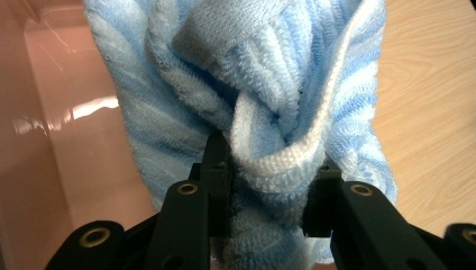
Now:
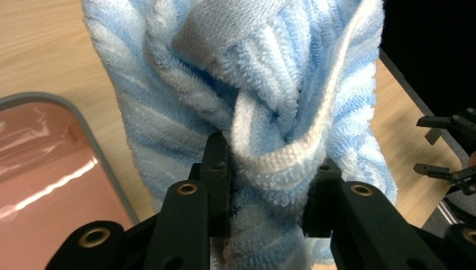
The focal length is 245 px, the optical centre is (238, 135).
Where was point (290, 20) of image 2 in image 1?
moved
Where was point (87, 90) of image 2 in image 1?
out of view
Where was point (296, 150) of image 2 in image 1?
moved
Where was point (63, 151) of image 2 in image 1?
hidden
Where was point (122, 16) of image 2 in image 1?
moved
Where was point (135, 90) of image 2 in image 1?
moved
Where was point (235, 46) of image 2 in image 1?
moved
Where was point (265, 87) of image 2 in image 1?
moved
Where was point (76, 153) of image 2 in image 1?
hidden
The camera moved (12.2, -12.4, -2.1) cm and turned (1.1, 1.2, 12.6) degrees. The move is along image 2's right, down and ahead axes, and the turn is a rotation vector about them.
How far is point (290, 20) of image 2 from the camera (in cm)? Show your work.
In image 1: it moved, so can't triangulate
Depth by eye ≈ 8.0 cm
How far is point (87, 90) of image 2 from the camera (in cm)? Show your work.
In image 1: out of view, so can't triangulate
Depth by eye ≈ 29.8 cm
